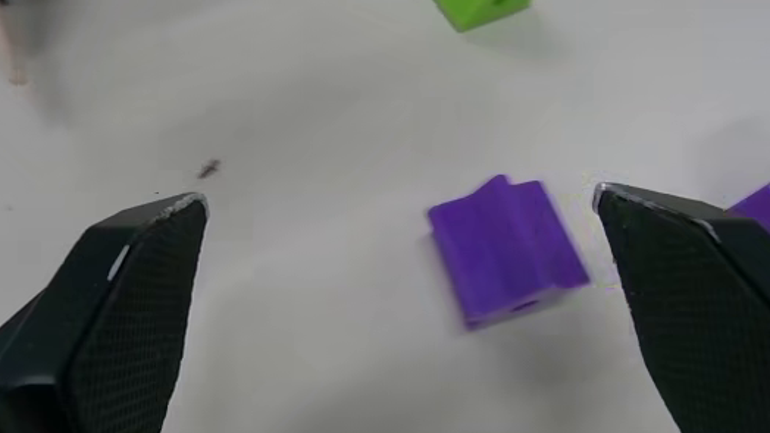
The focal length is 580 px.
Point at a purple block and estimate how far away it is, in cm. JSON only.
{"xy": [509, 254], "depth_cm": 12.7}
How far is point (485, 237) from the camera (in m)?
0.132
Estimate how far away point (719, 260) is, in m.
0.069
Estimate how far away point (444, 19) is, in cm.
19.7
